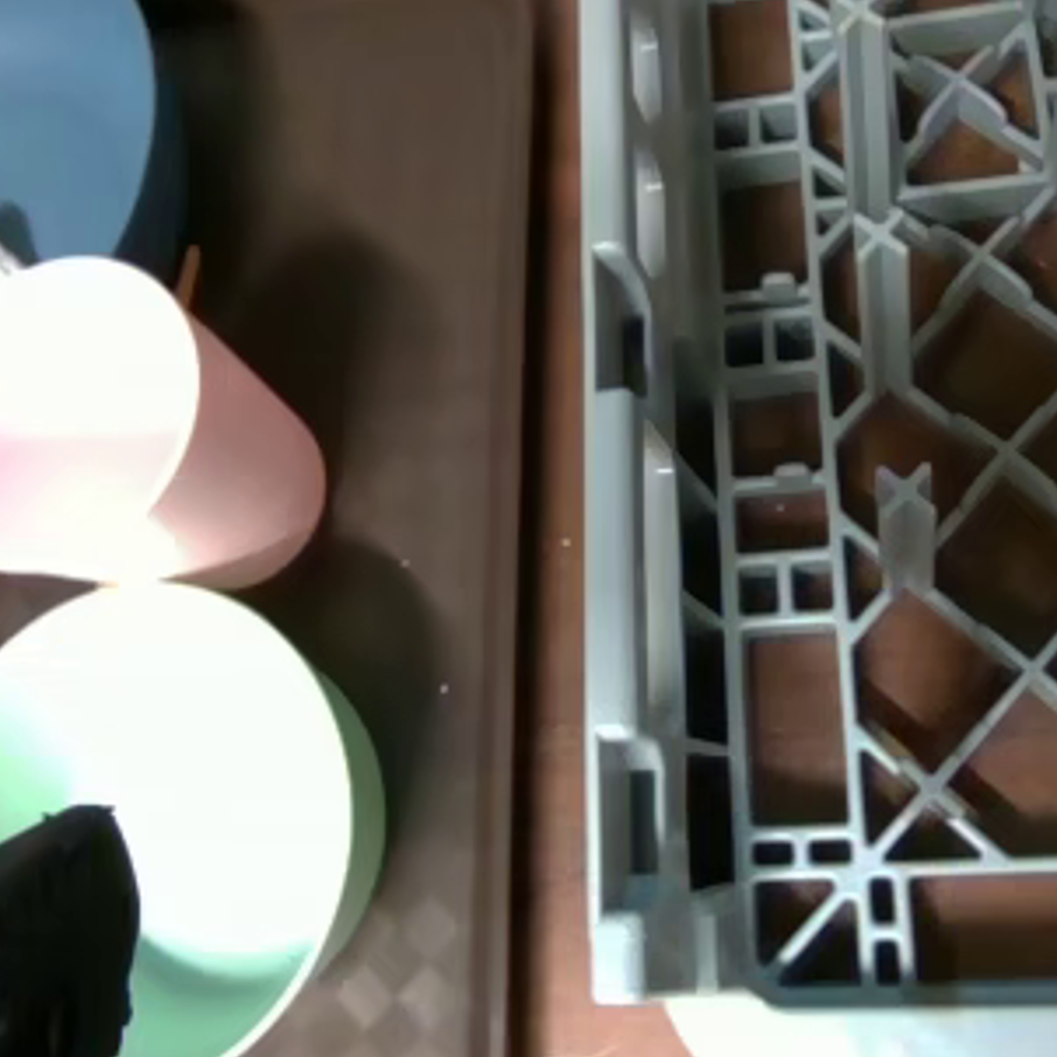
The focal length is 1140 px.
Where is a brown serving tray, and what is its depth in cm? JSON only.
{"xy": [348, 40], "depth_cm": 38.0}
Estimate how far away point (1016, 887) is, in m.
0.27
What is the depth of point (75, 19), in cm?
37.2
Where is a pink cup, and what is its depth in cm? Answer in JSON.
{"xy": [113, 460], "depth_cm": 29.5}
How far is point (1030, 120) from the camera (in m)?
0.31
